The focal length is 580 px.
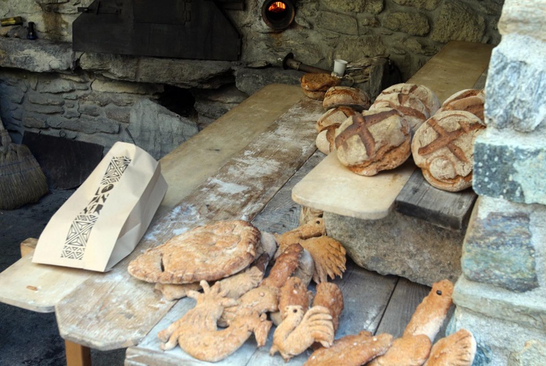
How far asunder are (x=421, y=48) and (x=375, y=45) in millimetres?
296

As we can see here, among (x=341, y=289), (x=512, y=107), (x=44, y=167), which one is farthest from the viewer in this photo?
(x=44, y=167)

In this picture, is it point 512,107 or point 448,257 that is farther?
point 448,257

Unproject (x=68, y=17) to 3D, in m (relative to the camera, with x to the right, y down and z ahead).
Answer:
(-1.62, -1.30, 4.55)

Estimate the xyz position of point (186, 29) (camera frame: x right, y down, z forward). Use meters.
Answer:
(-0.61, -1.09, 4.08)

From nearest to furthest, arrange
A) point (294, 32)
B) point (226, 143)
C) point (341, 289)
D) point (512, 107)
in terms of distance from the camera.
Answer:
point (512, 107), point (341, 289), point (226, 143), point (294, 32)

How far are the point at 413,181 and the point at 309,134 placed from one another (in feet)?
3.75

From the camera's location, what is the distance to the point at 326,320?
139 centimetres

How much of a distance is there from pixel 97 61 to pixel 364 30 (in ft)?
6.79

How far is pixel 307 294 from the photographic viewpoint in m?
1.52

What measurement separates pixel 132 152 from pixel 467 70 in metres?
1.87

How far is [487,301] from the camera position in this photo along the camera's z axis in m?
1.30

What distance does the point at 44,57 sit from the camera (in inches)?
181

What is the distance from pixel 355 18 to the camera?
382 cm

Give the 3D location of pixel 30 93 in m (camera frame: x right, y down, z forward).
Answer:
(-2.10, -0.78, 4.99)

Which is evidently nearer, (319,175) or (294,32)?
(319,175)

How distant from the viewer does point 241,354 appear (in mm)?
1406

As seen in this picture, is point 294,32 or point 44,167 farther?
point 44,167

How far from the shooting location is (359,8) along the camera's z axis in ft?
12.4

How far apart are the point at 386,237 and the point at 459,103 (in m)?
0.51

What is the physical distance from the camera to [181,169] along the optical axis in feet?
8.00

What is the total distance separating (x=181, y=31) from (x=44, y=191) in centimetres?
165

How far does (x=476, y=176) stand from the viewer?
3.96 ft
